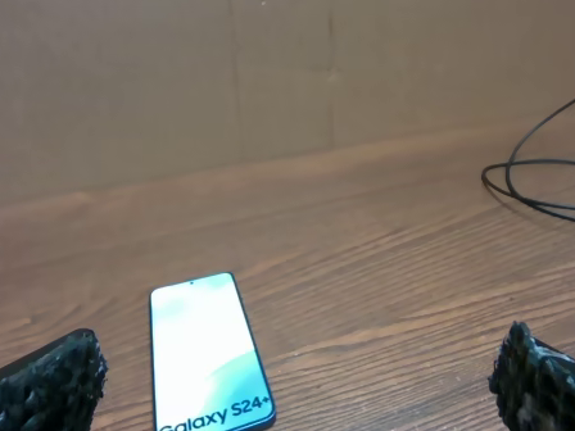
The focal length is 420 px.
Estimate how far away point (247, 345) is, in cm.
30.7
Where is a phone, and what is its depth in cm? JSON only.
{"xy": [211, 386], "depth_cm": 27.8}
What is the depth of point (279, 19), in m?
0.549
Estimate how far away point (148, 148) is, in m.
0.557
